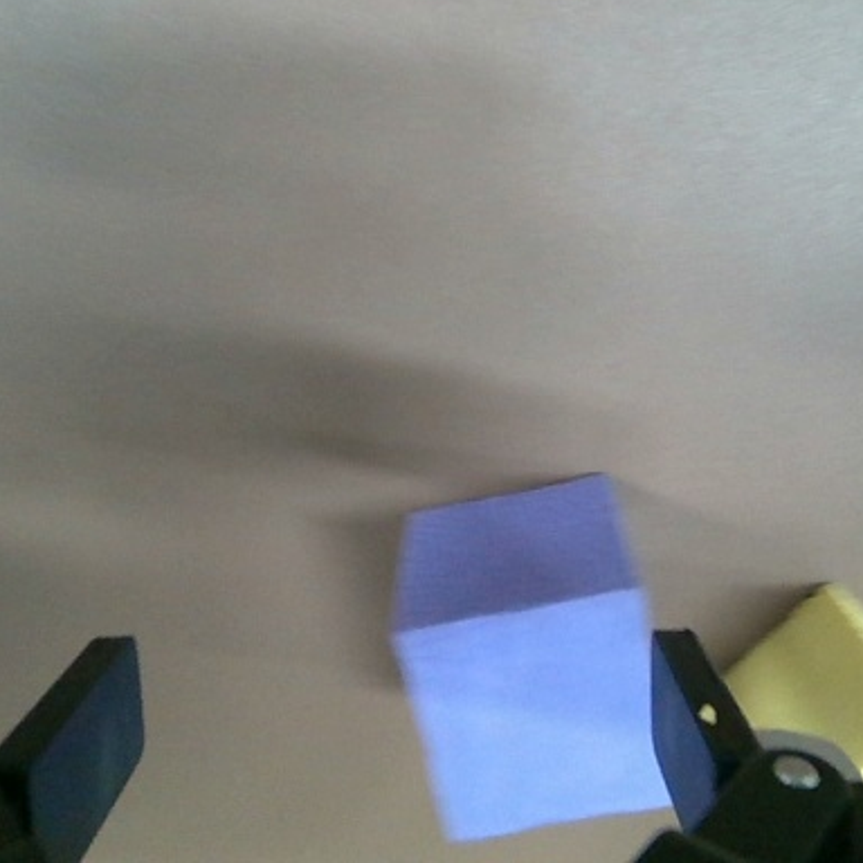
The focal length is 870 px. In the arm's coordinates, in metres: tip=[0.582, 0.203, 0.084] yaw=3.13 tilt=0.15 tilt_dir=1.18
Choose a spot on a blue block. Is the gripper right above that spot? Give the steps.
Blue block: at (522, 610)
Spot straight below the gripper: (430, 457)
Error right in the image ~ 0.025 m
Error up in the image ~ -0.016 m
Image right, in the arm's axes = (cos(yaw), sin(yaw)) = (cos(3.13), sin(3.13)) = (-1.000, 0.012)
Image up, in the arm's axes = (-sin(yaw), cos(yaw)) = (-0.012, -1.000)
Move = error right * image right + error up * image up = 0.025 * (-1.000, 0.012) + (-0.016) * (-0.012, -1.000) = (-0.025, 0.016) m
Target = tip + move = (0.582, 0.203) + (-0.025, 0.016) = (0.557, 0.219) m
Distance to move = sqrt((-0.025)**2 + 0.016**2) = 0.030 m
Lined up (within 0.02 m)? 0.030 >= 0.02, so no
